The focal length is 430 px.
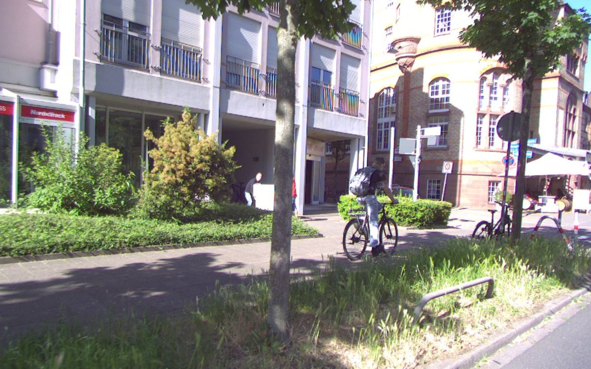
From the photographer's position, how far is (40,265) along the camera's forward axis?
17.6 feet

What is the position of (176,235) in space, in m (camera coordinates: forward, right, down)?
(7.35, -2.12, 0.87)

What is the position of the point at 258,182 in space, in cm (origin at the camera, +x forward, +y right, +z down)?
(1434, -128, -6)

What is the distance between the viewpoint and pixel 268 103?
14.8 metres

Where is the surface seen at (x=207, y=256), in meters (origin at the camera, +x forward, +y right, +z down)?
(6.77, -1.44, 1.12)

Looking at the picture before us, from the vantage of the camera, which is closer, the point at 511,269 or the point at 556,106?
the point at 511,269

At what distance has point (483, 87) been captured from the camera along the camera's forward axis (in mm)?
30962

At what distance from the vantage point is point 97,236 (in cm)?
637

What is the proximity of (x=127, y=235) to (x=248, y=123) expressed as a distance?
979cm

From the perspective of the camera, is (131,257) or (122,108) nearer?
(131,257)

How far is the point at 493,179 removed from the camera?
104 feet

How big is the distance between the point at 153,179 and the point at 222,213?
6.29 feet

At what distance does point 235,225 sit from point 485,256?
4518 mm

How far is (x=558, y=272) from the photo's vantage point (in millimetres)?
7070

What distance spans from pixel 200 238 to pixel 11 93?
679 centimetres

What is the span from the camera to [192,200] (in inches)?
355

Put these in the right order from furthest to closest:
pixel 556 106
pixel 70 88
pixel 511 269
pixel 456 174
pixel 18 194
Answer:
pixel 556 106
pixel 456 174
pixel 70 88
pixel 18 194
pixel 511 269

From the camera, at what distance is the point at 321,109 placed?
1686 centimetres

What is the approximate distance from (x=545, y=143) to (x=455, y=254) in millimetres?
29520

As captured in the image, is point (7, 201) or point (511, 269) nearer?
point (511, 269)

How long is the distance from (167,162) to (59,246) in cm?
237

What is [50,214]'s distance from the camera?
21.9 feet

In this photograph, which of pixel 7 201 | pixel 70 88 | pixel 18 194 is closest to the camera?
pixel 7 201
